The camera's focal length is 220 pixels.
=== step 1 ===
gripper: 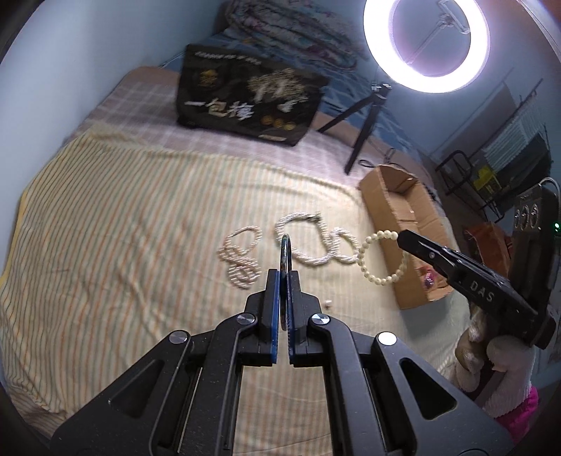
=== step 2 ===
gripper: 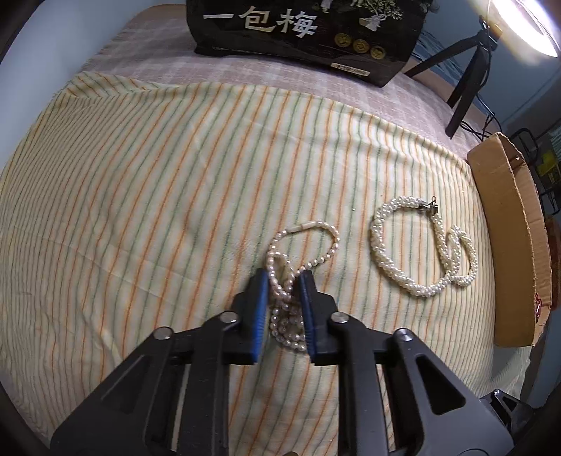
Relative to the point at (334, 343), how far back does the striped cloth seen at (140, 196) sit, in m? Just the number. 0.046
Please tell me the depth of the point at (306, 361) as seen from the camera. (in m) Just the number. 0.106
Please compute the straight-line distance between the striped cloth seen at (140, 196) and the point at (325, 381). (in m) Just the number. 0.162
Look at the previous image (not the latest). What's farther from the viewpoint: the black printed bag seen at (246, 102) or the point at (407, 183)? point at (407, 183)
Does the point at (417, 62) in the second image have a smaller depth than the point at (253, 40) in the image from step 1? yes
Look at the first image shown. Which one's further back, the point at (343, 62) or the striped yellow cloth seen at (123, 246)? point at (343, 62)
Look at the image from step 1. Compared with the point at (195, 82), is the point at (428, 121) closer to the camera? no
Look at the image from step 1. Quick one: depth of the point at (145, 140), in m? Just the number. 0.273
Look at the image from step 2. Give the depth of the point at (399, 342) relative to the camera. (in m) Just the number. 0.061
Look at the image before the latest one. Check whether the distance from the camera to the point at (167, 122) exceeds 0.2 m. yes
